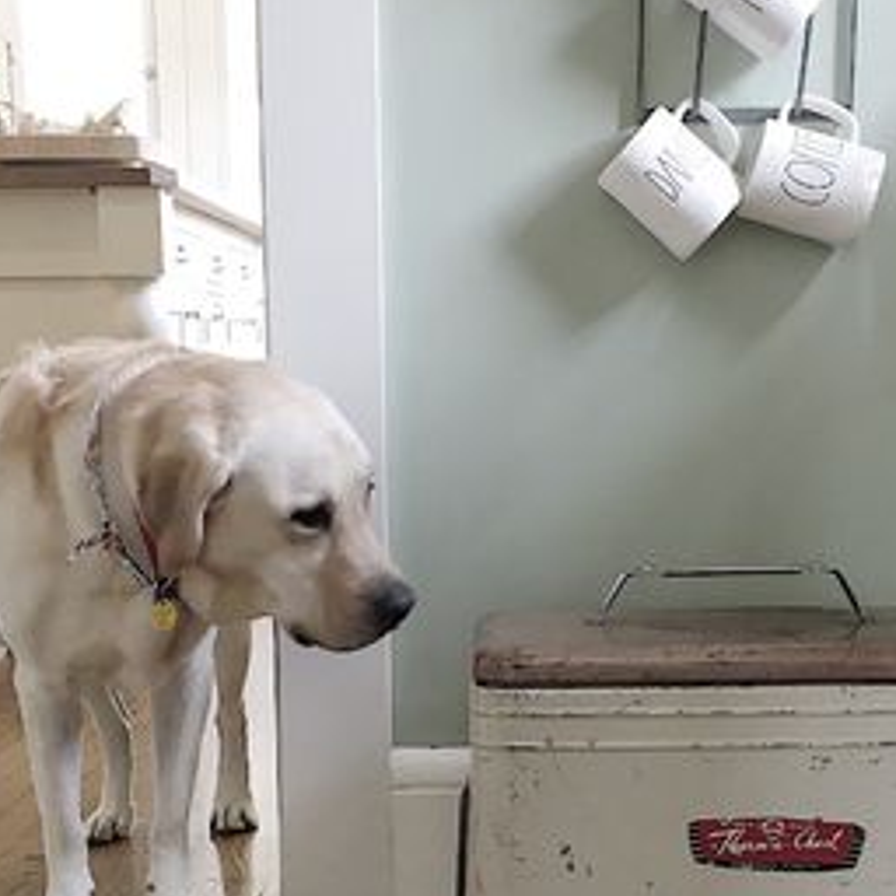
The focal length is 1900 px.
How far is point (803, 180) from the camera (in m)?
1.813
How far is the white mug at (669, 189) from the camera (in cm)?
180.5
